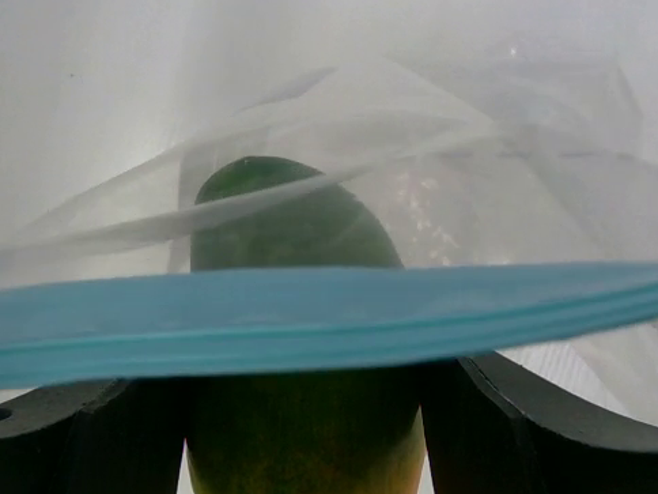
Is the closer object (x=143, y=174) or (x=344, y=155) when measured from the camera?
(x=344, y=155)

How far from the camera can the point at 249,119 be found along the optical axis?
12.84 inches

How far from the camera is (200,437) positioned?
12.0 cm

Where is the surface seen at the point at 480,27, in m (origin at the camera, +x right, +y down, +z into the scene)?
(0.087, -0.126, 0.305)

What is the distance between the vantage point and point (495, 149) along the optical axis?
0.31 metres

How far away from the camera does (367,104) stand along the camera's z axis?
31.6 centimetres

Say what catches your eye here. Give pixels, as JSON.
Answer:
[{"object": "zip strip", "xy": [294, 319]}]

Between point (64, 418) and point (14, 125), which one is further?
point (14, 125)

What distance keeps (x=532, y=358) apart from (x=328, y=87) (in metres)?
0.20

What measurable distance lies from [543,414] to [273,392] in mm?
57

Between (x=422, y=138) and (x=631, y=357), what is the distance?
17.1 centimetres

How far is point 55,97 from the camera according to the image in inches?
13.66

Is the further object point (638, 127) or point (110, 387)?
point (638, 127)

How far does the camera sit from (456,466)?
0.11 metres

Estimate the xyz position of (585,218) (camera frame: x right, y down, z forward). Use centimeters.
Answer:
(14.7, -1.6, 30.6)

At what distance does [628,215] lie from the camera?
0.30 metres

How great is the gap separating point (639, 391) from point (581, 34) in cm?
20.3

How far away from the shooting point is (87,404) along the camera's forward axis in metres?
0.08
